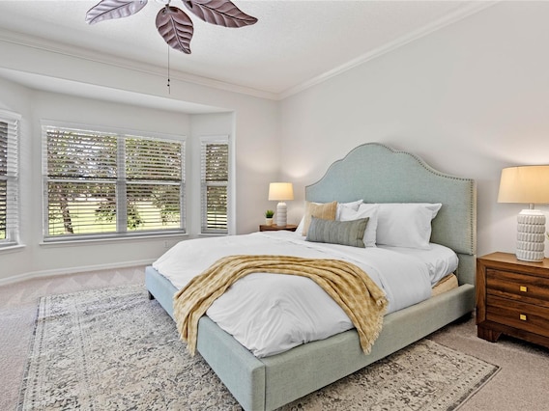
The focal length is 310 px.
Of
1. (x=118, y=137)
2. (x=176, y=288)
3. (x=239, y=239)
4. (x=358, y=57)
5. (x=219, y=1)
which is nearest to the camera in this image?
(x=219, y=1)

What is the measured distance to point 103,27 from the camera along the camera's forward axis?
318 cm

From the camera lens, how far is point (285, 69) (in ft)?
14.0

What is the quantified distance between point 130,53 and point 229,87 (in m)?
1.48

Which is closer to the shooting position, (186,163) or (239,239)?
(239,239)

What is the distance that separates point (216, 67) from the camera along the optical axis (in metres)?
4.17

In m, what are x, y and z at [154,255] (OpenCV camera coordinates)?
(-1.93, 0.80, 4.92)

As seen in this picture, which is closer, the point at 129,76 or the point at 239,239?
the point at 239,239

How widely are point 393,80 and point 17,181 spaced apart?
4.76 metres

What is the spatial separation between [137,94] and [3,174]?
1.89 meters

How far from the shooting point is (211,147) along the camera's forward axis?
5.19 meters

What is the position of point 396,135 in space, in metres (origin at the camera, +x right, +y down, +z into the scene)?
(1.39, -0.80, 3.54)

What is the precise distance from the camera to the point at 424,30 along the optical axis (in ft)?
10.5

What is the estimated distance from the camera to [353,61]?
3.94 metres

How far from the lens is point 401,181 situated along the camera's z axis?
3.33 meters

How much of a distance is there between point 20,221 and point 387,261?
4400 millimetres

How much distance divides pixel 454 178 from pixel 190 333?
8.71ft

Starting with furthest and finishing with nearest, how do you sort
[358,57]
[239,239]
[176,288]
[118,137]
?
1. [118,137]
2. [358,57]
3. [239,239]
4. [176,288]

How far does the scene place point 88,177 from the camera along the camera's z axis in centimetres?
440

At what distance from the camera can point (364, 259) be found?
224 centimetres

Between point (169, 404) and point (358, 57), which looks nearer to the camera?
point (169, 404)

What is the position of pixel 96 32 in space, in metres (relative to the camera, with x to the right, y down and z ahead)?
(-1.91, -1.86, 3.28)

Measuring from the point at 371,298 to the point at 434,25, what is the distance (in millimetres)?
2855
